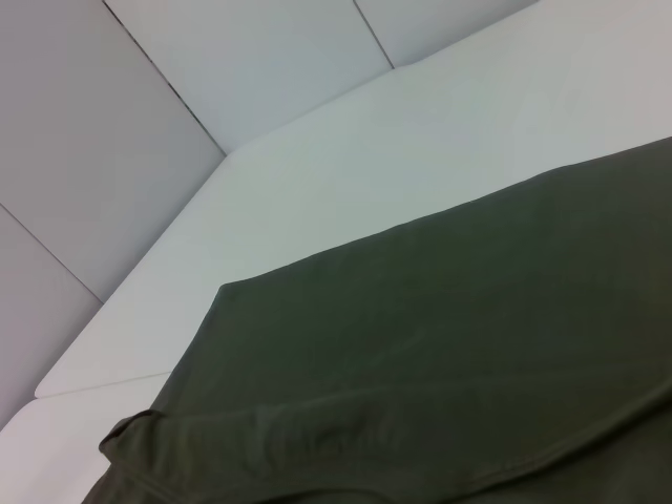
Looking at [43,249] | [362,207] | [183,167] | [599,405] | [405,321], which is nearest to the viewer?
[599,405]

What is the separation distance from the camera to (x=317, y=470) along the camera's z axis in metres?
0.398

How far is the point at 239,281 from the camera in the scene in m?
0.709

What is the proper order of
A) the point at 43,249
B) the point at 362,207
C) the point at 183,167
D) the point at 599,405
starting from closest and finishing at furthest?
1. the point at 599,405
2. the point at 362,207
3. the point at 43,249
4. the point at 183,167

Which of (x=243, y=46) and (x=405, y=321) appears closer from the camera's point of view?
(x=405, y=321)

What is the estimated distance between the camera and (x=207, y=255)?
85.1cm

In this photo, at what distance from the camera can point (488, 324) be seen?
40.5 centimetres

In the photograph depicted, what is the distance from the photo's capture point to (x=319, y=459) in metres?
0.404

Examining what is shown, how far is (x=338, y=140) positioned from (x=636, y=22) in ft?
1.312

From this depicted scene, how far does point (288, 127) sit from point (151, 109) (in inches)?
9.16

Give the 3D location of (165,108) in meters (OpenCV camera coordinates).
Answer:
(-0.306, -0.251, 1.107)

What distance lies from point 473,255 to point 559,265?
78 millimetres

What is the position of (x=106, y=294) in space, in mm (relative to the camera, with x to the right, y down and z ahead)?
(-357, 62, 970)

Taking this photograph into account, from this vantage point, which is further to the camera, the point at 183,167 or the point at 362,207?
the point at 183,167

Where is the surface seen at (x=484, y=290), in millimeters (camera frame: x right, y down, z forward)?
(97, 25, 435)

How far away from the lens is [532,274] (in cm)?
41.8

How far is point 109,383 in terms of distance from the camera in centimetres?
71.0

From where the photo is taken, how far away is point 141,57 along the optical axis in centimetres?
108.7

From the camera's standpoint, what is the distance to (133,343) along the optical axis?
2.486 feet

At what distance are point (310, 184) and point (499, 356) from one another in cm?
48.8

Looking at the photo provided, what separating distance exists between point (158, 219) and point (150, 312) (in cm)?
29.5

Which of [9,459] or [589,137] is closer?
[589,137]

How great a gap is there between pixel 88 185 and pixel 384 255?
1.995 feet
